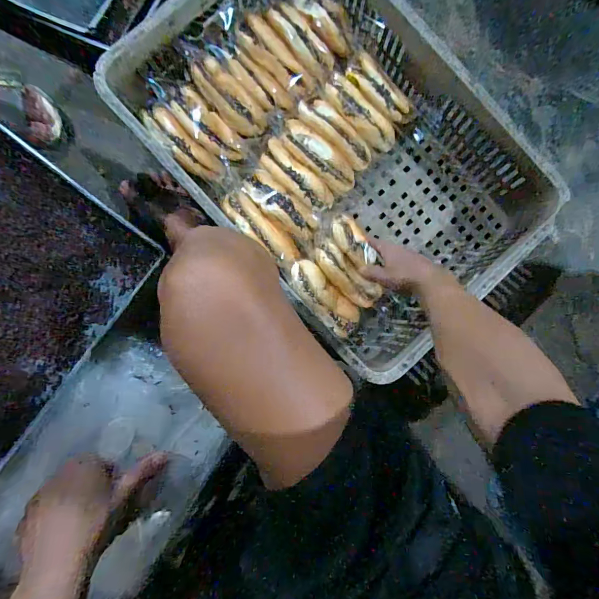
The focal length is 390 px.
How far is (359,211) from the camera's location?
700mm

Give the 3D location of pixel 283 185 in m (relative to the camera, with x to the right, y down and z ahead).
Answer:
(-0.022, -0.182, 0.637)

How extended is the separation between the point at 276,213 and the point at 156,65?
0.28 metres

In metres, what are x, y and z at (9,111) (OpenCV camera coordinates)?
(-0.449, -0.292, 0.652)

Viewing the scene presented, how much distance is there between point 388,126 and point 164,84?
1.204 ft

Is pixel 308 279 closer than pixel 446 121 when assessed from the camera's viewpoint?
Yes

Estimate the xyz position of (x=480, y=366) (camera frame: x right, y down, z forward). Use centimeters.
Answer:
(20.8, 7.7, 42.2)

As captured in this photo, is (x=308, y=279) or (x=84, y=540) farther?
(x=308, y=279)

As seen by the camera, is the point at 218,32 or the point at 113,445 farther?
the point at 218,32

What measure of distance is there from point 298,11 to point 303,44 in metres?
0.05

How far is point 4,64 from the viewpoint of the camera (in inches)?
26.31

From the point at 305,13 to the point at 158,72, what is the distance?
0.839 feet

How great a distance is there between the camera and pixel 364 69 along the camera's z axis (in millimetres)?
643

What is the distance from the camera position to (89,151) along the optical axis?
700mm

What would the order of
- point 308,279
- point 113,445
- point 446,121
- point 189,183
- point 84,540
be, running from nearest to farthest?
1. point 84,540
2. point 113,445
3. point 189,183
4. point 308,279
5. point 446,121

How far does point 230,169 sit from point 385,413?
0.45 meters

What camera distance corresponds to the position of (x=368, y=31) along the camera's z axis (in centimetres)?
65.9

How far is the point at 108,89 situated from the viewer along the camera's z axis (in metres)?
0.56

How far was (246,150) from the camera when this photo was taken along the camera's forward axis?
658 mm

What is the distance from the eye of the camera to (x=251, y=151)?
65.9 centimetres

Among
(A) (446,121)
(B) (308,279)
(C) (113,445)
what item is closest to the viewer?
(C) (113,445)

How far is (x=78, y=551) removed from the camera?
0.30m

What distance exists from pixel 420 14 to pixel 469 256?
40.5 centimetres
